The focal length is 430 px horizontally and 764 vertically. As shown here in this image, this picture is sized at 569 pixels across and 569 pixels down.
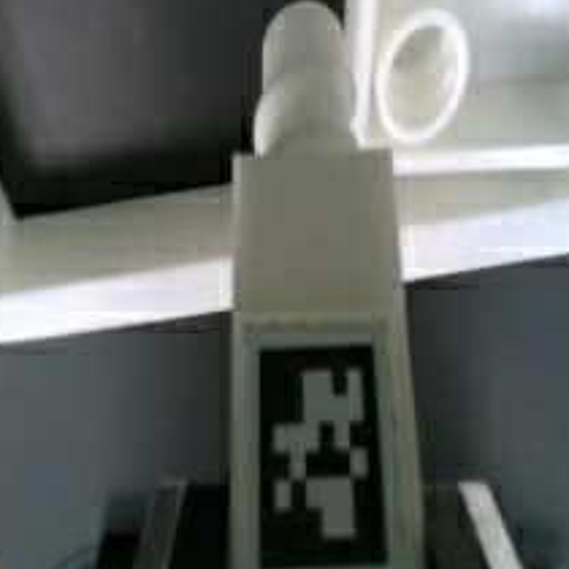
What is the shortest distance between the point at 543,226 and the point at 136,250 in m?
0.189

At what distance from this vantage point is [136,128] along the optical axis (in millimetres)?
203

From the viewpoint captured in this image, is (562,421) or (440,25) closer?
(440,25)

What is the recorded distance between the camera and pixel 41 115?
0.653 feet

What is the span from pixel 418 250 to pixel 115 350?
19.0 cm

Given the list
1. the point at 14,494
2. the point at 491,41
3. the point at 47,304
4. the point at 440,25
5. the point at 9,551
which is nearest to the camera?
the point at 440,25

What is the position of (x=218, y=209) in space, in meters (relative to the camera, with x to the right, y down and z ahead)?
(-0.033, -0.021, 0.210)

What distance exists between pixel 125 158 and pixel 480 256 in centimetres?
17.2

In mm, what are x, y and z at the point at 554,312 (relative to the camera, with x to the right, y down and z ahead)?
(167, 10, 264)

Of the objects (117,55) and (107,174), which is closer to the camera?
(117,55)

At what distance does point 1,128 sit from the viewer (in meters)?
0.202

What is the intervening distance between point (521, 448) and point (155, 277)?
0.288 m

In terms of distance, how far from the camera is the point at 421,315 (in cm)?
26.2

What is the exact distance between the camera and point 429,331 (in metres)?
0.270

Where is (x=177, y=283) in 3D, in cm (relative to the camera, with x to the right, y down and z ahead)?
(-5.1, 0.0, 20.4)

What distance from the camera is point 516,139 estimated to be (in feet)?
0.588

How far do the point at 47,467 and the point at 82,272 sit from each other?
0.177 metres

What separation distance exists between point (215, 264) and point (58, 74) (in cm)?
8.3

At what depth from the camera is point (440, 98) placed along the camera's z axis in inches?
6.53

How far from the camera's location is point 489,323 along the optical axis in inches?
10.51

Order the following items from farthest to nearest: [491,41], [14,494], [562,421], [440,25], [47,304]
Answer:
[14,494]
[562,421]
[47,304]
[491,41]
[440,25]

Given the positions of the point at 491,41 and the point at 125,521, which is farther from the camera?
the point at 125,521

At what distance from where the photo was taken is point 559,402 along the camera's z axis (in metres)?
0.308
